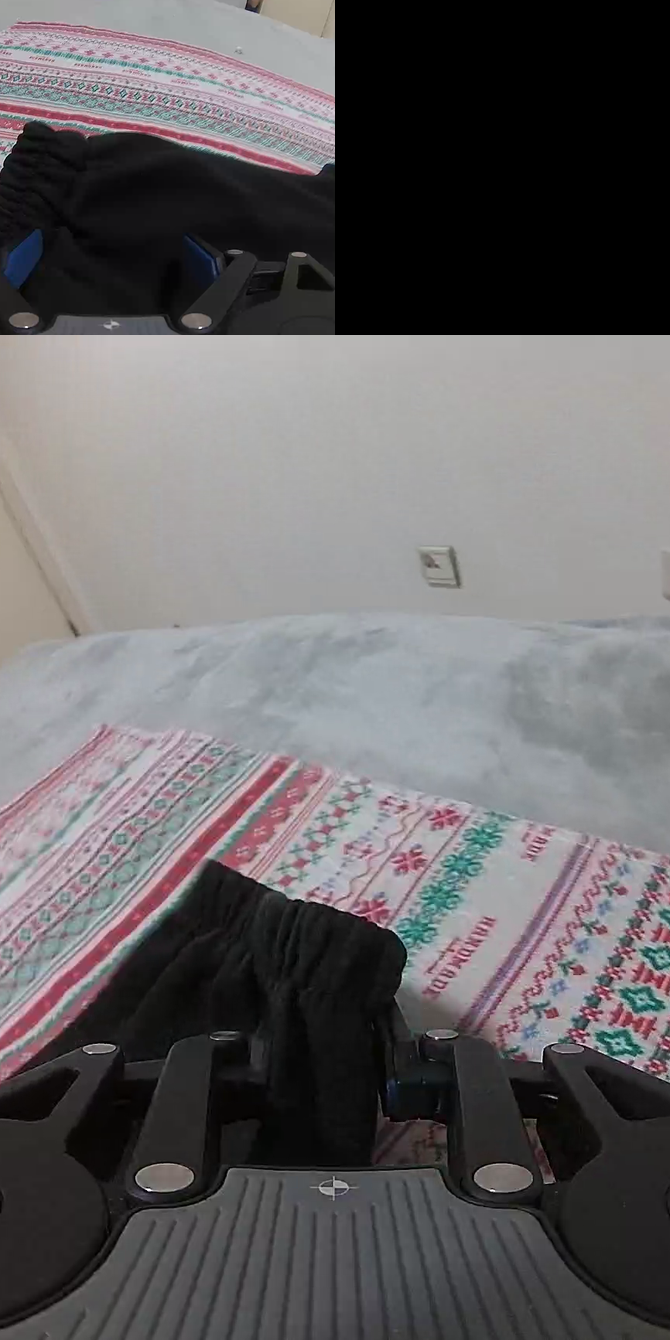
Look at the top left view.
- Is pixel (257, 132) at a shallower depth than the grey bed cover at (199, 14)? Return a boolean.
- true
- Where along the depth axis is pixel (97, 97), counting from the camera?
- approx. 0.327 m
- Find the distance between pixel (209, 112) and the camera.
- approx. 0.356 m
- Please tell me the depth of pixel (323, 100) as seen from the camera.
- approx. 0.507 m
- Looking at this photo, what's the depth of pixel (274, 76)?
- approx. 0.526 m
